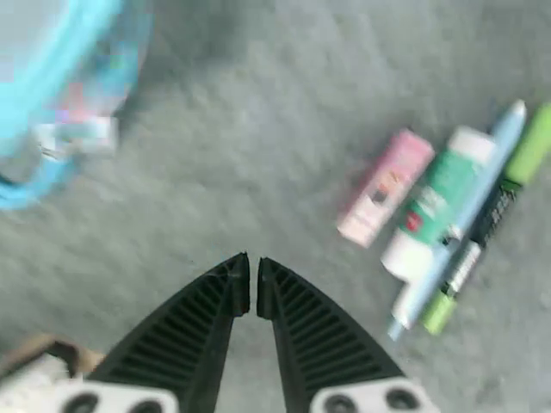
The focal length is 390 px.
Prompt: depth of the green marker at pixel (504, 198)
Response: about 21.3 centimetres

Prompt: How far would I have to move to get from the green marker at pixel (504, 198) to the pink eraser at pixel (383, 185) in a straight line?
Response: about 7.4 centimetres

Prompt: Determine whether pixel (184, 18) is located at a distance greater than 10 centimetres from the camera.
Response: yes

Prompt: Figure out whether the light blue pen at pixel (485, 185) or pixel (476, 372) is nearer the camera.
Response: the light blue pen at pixel (485, 185)

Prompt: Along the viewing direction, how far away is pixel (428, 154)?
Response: about 19.0 centimetres

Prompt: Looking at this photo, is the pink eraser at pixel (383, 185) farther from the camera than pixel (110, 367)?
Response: yes

